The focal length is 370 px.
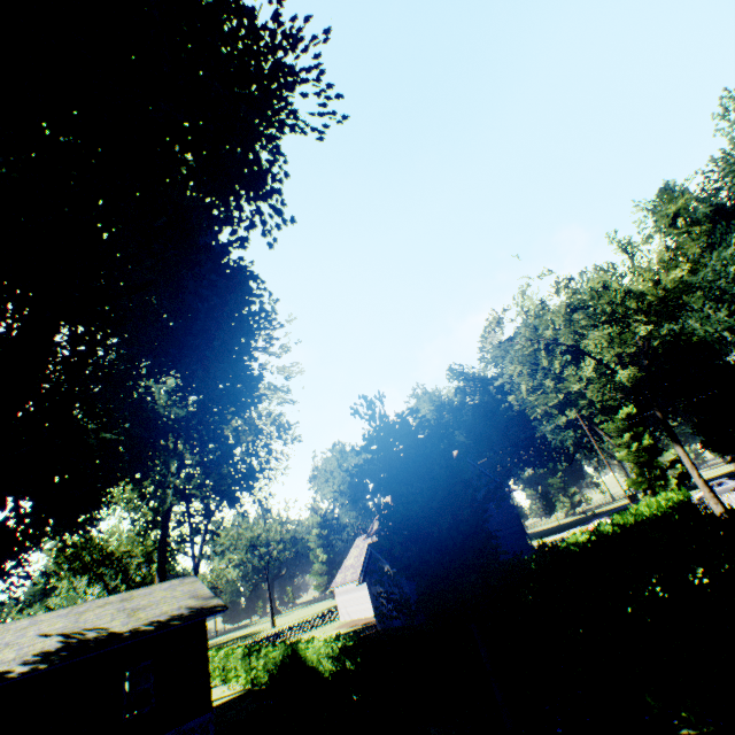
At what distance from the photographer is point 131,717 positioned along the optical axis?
1372cm

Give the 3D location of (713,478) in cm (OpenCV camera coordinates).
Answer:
(6360, 2036, 6750)

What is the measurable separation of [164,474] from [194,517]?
34.7 feet

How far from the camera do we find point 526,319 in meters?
69.1

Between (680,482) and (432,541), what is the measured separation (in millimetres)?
54040

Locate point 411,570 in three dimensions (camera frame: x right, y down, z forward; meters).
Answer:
(1.22, 5.58, 10.12)

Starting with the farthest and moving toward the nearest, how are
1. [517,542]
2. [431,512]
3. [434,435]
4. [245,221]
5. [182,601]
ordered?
[517,542], [182,601], [434,435], [431,512], [245,221]

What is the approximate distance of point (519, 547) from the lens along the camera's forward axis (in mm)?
33656

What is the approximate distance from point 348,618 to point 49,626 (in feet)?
103

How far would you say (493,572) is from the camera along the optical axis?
953 centimetres

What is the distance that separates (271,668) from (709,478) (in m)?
88.1

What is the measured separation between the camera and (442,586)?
910 centimetres

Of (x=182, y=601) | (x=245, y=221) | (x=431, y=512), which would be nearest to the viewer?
(x=245, y=221)

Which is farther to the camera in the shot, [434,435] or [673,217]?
[673,217]

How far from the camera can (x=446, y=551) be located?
31.1 feet

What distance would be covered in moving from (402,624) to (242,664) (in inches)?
435

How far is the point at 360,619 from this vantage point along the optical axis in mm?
37156

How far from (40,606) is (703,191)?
12116cm

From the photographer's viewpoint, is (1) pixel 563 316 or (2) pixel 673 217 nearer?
(1) pixel 563 316

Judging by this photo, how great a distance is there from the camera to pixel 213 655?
96.4 feet

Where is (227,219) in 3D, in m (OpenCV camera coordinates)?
(-3.59, -3.80, 9.46)

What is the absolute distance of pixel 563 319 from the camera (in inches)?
1175
